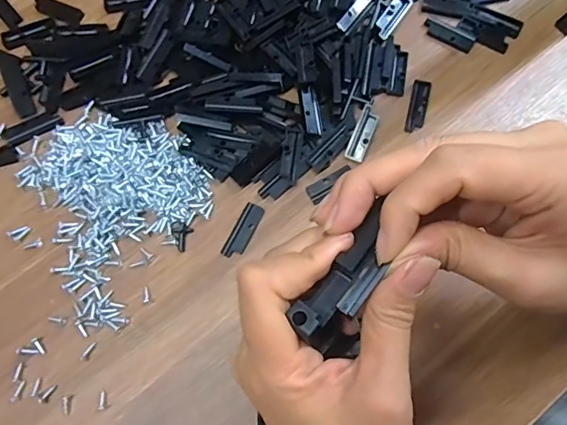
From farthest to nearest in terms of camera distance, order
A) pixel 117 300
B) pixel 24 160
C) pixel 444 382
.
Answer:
pixel 24 160 → pixel 117 300 → pixel 444 382

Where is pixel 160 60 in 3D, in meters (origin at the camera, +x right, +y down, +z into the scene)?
(-0.079, -0.098, 0.309)

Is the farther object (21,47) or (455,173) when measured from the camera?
(21,47)

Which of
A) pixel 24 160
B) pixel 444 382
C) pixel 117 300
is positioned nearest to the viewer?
pixel 444 382

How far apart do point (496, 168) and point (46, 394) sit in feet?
0.855

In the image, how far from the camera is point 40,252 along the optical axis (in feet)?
0.940

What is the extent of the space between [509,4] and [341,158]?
0.164 meters

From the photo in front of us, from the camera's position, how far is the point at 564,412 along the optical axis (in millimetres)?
384

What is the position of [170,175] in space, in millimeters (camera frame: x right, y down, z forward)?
(-69, -23, 291)

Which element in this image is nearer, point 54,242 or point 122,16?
point 54,242

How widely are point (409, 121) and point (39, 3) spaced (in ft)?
0.882

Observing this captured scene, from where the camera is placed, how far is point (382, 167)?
0.539 ft

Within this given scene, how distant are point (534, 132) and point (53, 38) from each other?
0.311 m

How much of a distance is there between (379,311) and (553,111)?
8.60 inches

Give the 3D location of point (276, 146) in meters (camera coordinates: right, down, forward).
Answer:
(-0.003, -0.042, 0.291)

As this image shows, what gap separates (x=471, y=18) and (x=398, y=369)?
0.257 metres

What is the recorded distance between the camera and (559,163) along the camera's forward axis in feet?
0.465

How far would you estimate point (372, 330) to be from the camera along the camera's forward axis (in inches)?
6.26

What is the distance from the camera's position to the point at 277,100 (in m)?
0.300

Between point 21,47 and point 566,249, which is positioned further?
point 21,47

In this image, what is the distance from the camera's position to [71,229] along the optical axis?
0.288 m

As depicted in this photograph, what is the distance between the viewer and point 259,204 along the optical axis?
28.5 cm

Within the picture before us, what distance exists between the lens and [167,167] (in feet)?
0.958
